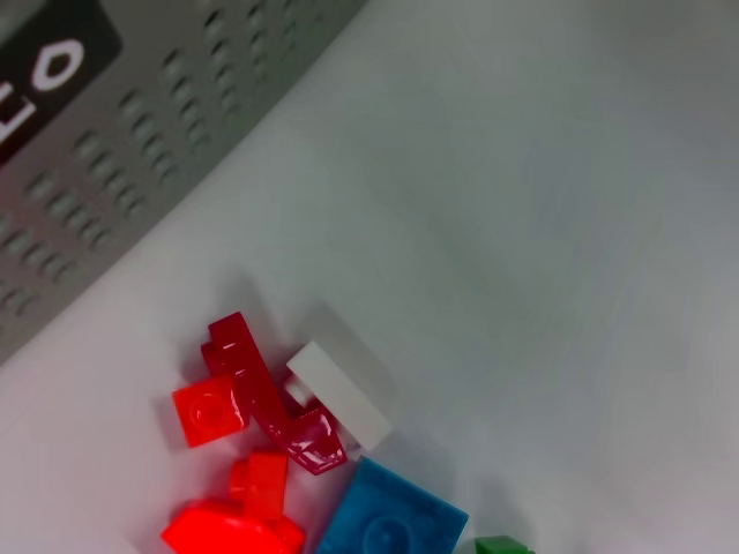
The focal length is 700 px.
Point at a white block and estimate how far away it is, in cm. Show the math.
Location: (312, 364)
Opposite edges: (300, 352), (382, 440)
Size in the image = √((382 - 300)² + (440 - 352)²) = 120 px
Physical size ≈ 3.1 cm
Depth = focal length · physical size / size in the image = 700 · 3.1 / 120 = 18.1 cm
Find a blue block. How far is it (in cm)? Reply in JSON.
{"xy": [386, 516], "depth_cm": 18.5}
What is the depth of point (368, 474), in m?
0.185
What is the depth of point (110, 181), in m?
0.137
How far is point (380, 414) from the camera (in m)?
0.183
